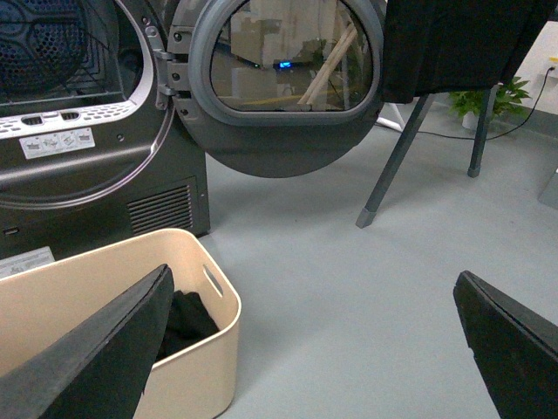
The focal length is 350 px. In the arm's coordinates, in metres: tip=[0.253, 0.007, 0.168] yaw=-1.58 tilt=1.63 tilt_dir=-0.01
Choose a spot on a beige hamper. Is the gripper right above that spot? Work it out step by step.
Beige hamper: pixel (187, 362)
Spot straight below the gripper: below the picture
Offset right in the picture ≈ -0.113 m
Offset up in the picture ≈ 0.219 m
Picture right, in the arm's axes = (cos(yaw), sin(yaw)) = (cos(-1.58), sin(-1.58)) = (-0.009, -1.000)
Picture up, in the arm's axes = (-sin(yaw), cos(yaw)) = (1.000, -0.009)
Move = offset right * picture right + offset up * picture up = -0.113 * (-0.009, -1.000) + 0.219 * (1.000, -0.009) = (0.220, 0.111) m
Goal = tip + move = (0.253, 0.007) + (0.220, 0.111) = (0.473, 0.118) m
Length of the move = sqrt(0.220^2 + 0.111^2) = 0.246 m
Lined up (within 0.02 m)? 0.246 >= 0.02, so no
